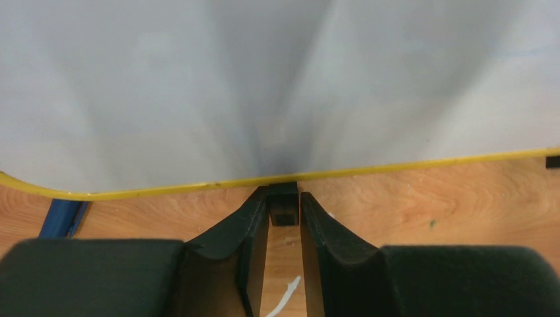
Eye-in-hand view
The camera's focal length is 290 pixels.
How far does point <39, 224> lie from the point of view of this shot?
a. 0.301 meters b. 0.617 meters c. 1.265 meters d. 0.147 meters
d.
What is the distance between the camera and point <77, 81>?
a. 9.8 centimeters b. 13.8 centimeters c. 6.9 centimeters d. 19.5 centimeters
a.
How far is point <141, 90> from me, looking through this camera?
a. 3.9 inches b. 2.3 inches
a.
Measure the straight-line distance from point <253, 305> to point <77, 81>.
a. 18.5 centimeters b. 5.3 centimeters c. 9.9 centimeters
c.
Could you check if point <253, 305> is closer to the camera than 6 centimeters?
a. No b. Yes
a.
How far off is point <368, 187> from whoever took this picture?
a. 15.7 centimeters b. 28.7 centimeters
a.
